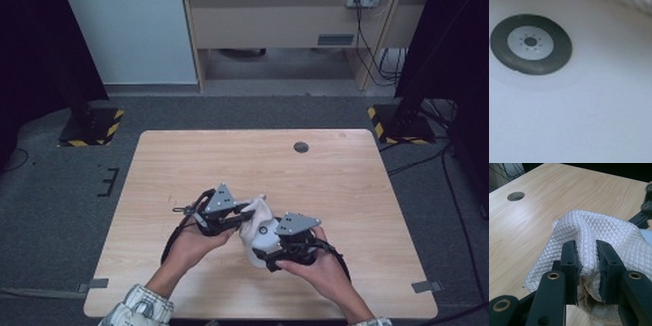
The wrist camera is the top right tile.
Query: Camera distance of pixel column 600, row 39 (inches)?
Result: 3 inches
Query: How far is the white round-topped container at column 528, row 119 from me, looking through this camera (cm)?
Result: 6 centimeters
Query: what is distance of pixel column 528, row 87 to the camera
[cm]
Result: 7 centimeters
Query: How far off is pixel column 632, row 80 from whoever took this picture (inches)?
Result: 3 inches
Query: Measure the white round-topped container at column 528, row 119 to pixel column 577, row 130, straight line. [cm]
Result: 1 centimeter
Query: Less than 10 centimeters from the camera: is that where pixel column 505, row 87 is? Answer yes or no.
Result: Yes
